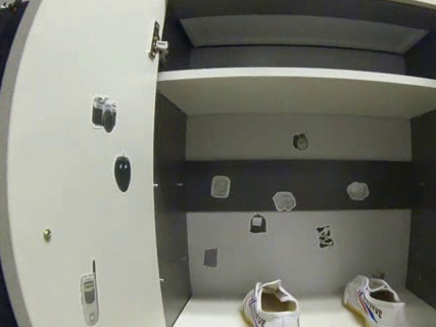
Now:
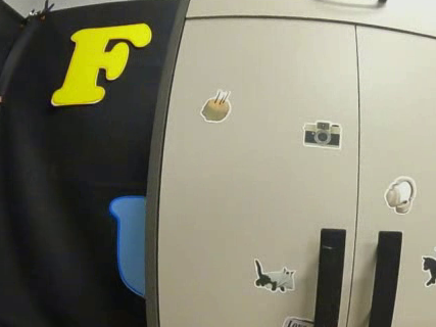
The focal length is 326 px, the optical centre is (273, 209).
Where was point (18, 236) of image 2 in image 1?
hidden
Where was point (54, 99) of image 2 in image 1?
hidden
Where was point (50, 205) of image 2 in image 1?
hidden
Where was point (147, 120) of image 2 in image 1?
hidden
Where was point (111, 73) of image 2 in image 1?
hidden
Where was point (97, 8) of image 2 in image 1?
out of view
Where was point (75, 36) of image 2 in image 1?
hidden
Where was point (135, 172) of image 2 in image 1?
hidden
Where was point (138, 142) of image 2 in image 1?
hidden
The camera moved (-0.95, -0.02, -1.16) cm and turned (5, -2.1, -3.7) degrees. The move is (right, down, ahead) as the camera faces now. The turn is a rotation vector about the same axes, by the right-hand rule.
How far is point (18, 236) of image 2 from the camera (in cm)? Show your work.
Same point in image 1: hidden, so can't triangulate
Depth ≈ 76.3 cm
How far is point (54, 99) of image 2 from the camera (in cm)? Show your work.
Same point in image 1: hidden, so can't triangulate
Depth ≈ 79.3 cm
